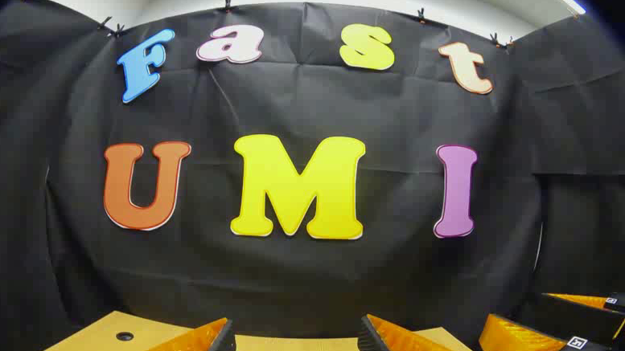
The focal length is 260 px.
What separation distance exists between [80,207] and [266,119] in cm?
68.9

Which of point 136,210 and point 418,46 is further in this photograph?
point 418,46

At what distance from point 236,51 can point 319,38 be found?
282 mm

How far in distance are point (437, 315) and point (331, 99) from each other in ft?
2.702

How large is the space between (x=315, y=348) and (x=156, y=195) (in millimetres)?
646

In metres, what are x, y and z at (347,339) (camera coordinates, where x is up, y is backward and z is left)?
(-0.513, -0.579, -0.107)

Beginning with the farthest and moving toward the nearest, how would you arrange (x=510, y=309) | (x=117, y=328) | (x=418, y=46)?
(x=418, y=46) > (x=510, y=309) > (x=117, y=328)

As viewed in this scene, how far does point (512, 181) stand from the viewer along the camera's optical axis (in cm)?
70.8

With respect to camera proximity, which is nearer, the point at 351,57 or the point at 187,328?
the point at 187,328

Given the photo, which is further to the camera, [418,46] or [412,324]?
[418,46]

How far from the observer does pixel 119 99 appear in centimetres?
68.2

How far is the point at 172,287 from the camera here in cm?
57.9

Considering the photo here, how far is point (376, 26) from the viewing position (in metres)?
0.827

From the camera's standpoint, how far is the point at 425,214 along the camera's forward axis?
26.52 inches

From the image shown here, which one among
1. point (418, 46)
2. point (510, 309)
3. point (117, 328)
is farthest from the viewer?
point (418, 46)

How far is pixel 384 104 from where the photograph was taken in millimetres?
740

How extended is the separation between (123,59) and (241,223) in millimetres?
899

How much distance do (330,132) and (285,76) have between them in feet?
0.807

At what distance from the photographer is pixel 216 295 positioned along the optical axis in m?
0.589

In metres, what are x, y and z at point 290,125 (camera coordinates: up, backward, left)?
(0.157, -0.698, 0.058)

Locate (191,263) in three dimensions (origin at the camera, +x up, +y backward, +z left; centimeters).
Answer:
(-26.1, -59.9, 32.6)

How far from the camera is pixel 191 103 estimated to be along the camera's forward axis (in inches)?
27.42

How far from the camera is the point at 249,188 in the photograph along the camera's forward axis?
64.9cm
